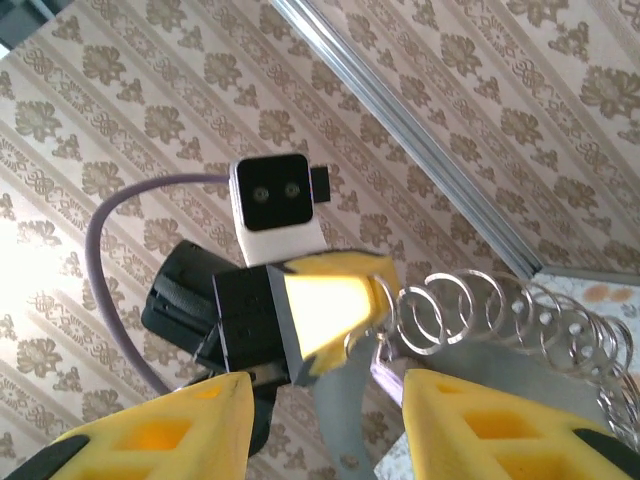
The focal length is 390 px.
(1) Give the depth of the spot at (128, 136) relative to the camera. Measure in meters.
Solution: 0.668 m.
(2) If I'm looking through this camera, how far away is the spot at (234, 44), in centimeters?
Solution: I'd say 70.3 cm.
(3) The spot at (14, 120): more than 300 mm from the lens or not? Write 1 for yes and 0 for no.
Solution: 1
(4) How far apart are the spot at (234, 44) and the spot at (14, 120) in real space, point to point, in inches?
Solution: ~15.1 in
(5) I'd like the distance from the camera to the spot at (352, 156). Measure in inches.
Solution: The depth is 29.8 in.
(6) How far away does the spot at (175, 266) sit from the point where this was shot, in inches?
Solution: Roughly 10.6 in.
